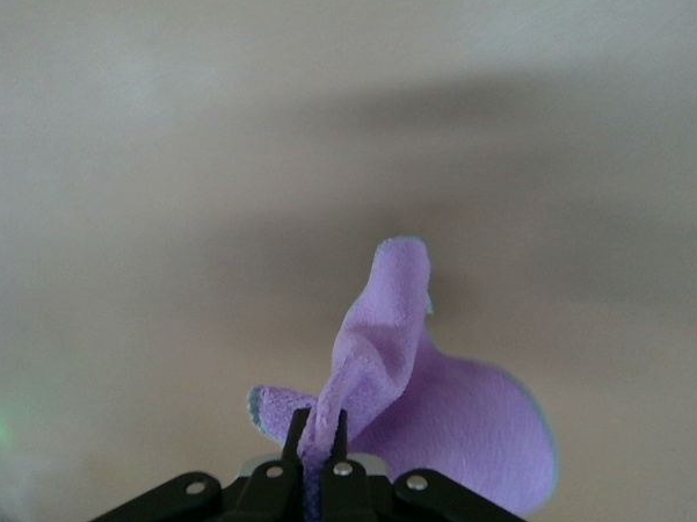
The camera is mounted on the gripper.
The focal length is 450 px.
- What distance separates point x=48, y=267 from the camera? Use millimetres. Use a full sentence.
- In camera coordinates, point x=48, y=267 has a depth of 566 mm.
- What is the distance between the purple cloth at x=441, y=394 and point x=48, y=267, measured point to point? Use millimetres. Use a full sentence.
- A straight line from the purple cloth at x=441, y=394 to point x=48, y=267 would be 571 mm long.
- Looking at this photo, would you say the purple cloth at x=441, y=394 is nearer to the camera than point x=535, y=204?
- Yes
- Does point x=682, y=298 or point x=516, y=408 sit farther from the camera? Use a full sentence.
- In terms of distance to the camera, between point x=682, y=298 and point x=516, y=408 the larger belongs to point x=682, y=298.
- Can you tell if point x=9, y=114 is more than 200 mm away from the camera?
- Yes
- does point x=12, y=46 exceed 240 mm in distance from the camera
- Yes
